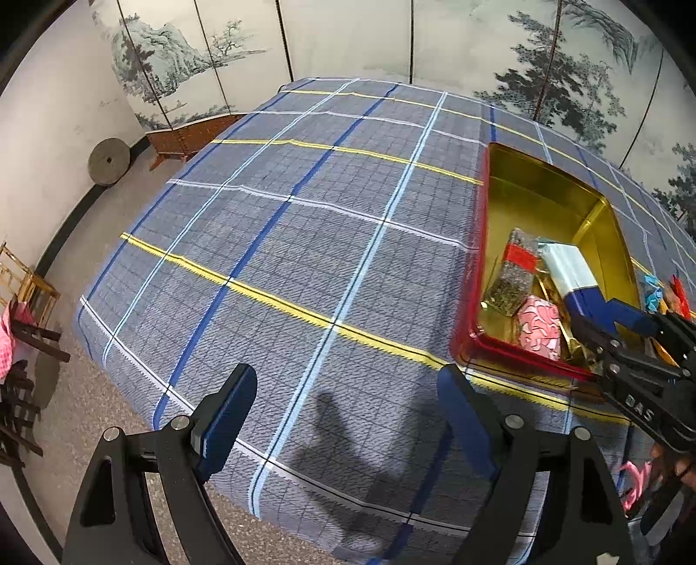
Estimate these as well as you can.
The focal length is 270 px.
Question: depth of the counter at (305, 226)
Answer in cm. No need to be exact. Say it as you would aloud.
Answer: twenty-four centimetres

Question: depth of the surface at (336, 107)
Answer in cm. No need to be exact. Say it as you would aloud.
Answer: thirty-eight centimetres

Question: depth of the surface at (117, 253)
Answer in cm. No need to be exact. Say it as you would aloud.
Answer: twenty-five centimetres

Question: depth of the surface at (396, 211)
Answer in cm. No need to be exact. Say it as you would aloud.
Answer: twenty-four centimetres

